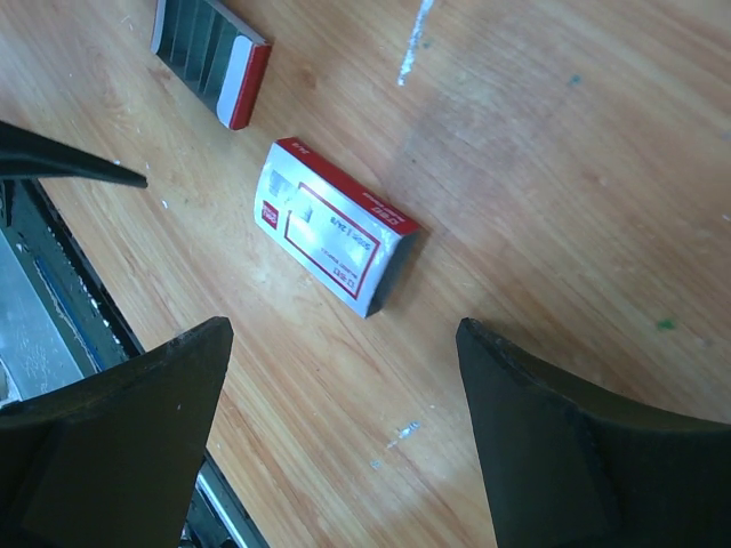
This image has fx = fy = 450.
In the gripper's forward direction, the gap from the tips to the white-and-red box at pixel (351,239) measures 0.030 meters.
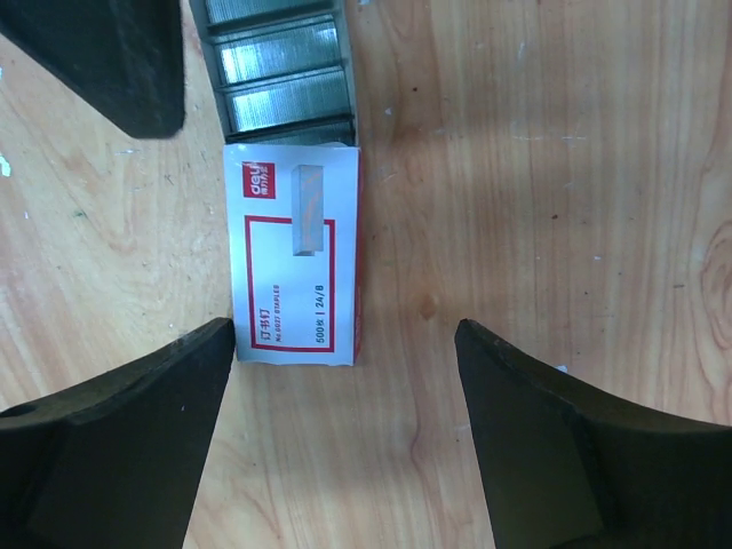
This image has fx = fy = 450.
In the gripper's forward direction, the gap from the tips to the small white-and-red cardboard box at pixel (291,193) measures 0.017 meters.
